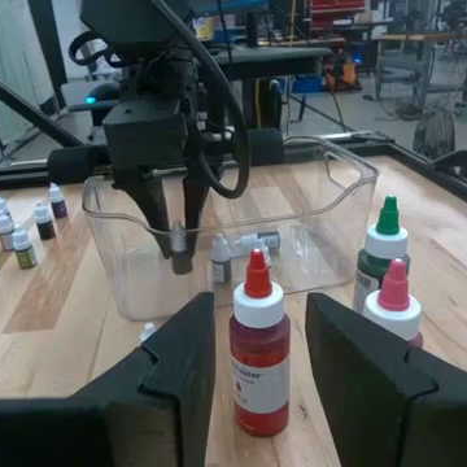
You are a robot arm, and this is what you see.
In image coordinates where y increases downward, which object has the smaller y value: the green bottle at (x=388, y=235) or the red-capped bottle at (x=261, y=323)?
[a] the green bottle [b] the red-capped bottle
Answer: a
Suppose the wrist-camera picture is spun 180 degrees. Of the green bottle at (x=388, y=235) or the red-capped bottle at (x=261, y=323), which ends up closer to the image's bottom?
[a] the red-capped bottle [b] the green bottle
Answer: b
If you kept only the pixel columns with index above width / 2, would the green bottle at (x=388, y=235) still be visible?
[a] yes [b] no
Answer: a
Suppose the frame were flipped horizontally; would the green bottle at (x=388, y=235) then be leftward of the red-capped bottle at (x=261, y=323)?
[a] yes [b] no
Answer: a
